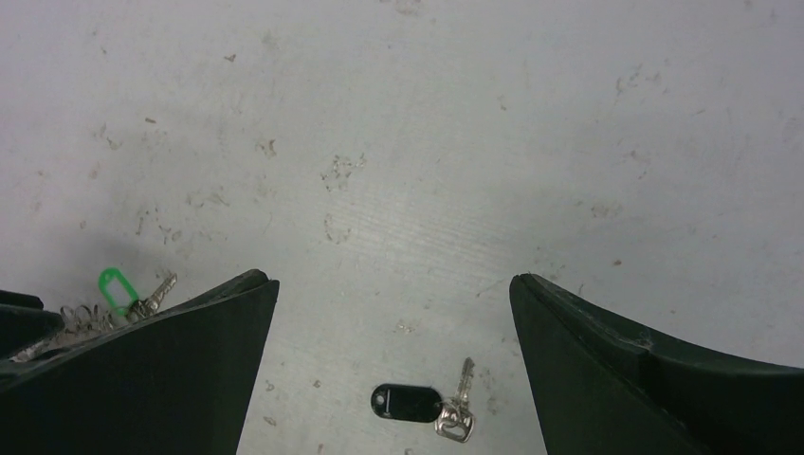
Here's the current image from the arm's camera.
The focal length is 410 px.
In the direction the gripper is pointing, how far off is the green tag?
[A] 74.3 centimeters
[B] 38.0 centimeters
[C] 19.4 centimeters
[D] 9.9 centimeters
D
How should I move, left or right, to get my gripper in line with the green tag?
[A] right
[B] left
B
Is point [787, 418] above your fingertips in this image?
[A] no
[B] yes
A
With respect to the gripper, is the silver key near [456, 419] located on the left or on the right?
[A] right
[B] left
A
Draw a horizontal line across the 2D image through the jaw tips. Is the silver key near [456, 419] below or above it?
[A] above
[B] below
B
